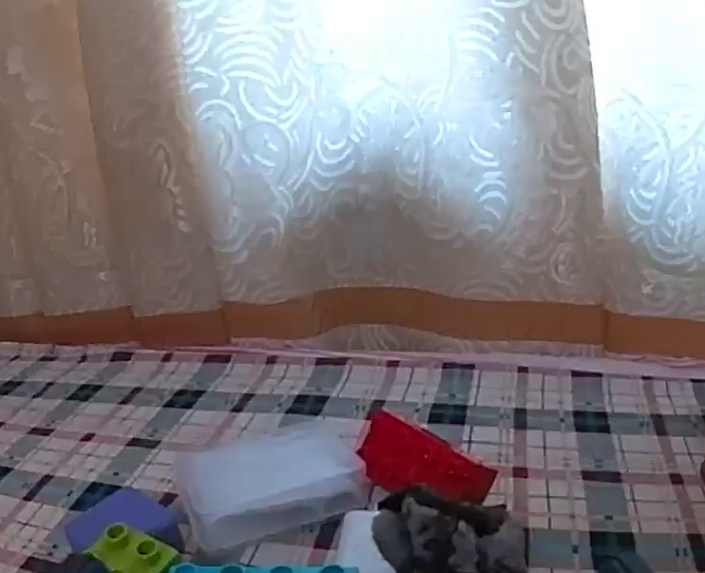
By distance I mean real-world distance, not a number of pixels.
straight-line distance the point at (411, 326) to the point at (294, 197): 12.8 centimeters
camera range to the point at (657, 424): 29.7 centimeters
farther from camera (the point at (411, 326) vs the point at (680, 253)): the point at (411, 326)
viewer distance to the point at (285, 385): 37.0 centimeters
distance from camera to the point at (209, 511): 21.7 centimeters
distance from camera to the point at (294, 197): 40.1 centimeters
